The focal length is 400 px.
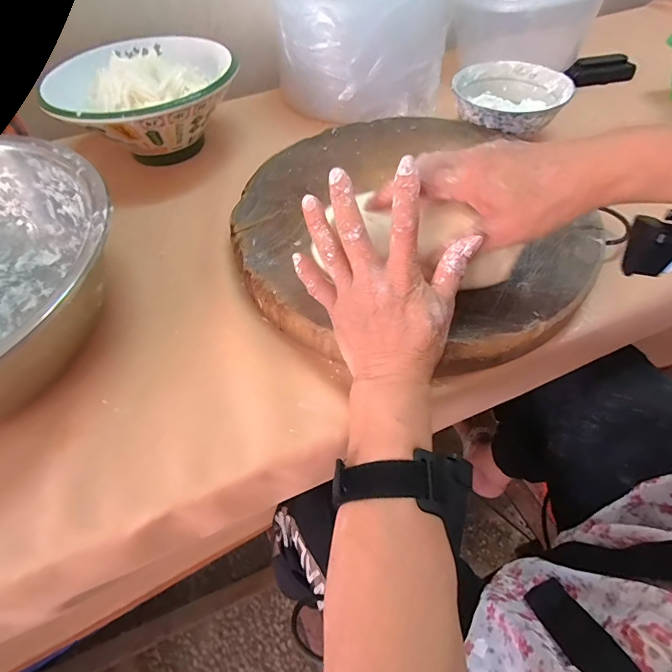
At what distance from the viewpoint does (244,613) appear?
0.832 m

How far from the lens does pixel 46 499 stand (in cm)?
28.3

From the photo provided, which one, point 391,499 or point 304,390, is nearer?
point 391,499

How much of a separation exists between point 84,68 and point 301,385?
0.508 m

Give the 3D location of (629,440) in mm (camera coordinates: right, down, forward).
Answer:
(299, 106, 405)

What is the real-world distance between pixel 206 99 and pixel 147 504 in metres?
0.429

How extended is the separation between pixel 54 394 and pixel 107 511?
11.7cm

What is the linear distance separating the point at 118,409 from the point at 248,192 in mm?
260

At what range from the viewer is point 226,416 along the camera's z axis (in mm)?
310

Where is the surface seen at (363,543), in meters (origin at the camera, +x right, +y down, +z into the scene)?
(0.014, 0.108, 0.207)

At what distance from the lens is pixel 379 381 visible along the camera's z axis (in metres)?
0.268

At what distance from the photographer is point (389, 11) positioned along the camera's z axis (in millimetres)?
503

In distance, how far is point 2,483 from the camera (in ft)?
0.928

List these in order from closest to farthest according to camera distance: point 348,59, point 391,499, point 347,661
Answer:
point 347,661 < point 391,499 < point 348,59

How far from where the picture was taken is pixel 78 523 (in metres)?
0.272

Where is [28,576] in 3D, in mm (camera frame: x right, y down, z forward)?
(-205, 161, 265)

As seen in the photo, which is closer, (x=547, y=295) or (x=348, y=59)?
(x=547, y=295)

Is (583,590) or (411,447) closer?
(411,447)

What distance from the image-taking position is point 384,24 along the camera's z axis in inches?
19.97

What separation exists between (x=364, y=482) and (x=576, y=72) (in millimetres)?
743

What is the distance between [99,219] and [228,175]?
0.881ft

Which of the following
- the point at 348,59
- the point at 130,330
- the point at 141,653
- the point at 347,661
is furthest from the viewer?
the point at 141,653

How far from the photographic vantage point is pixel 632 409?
40.8 centimetres
